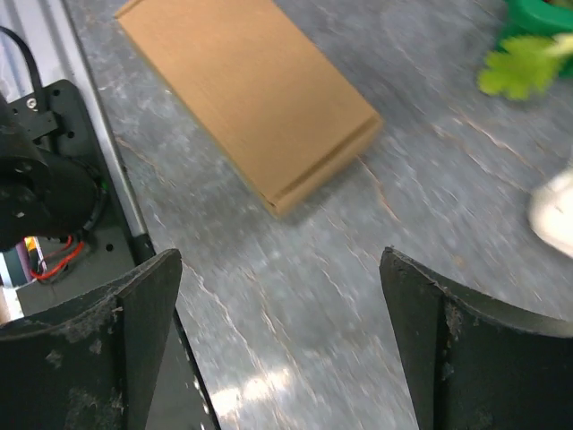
Q: I need the distance from the fingertips to the box near (287,118). Tell me briefly.
A: The box near (287,118) sits 10.9 cm from the gripper's fingertips.
